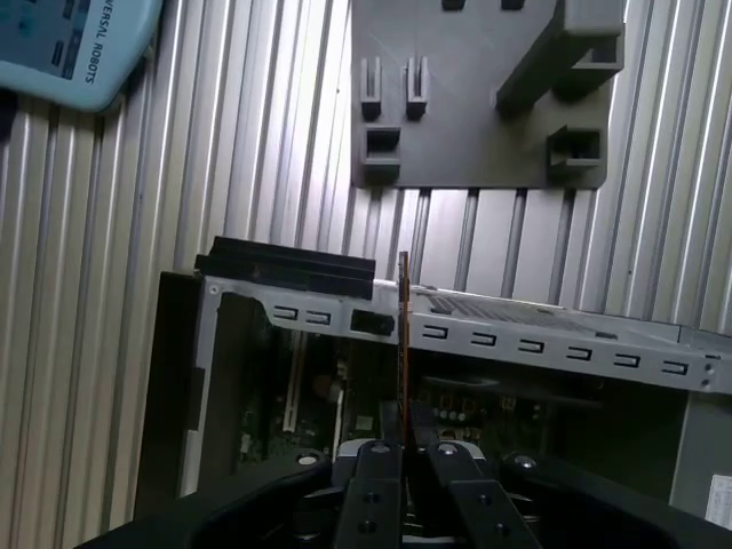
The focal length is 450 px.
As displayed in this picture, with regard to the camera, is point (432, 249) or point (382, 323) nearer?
point (382, 323)

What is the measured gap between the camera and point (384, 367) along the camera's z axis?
1.207 feet

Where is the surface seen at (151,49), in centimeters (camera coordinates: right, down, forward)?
(-17.6, -18.8, 36.7)

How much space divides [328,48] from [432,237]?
17.6 centimetres

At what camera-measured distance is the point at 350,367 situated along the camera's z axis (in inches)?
12.00

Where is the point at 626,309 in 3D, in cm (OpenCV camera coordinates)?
(21.5, 2.5, 37.1)

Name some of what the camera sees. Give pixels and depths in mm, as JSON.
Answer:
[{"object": "pendant", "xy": [69, 47], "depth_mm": 344}]

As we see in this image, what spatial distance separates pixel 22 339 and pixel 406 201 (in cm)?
35.0

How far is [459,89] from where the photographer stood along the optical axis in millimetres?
360

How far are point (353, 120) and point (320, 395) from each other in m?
0.22

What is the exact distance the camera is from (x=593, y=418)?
308 millimetres

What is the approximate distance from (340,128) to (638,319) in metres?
0.29

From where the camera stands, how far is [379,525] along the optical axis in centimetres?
8.3

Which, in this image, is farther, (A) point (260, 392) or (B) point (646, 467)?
(A) point (260, 392)

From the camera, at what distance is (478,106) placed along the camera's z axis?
0.36 meters

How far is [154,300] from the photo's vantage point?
1.249 feet

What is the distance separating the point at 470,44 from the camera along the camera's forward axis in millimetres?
357

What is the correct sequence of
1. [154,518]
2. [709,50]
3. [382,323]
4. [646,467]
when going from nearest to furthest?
1. [154,518]
2. [382,323]
3. [646,467]
4. [709,50]
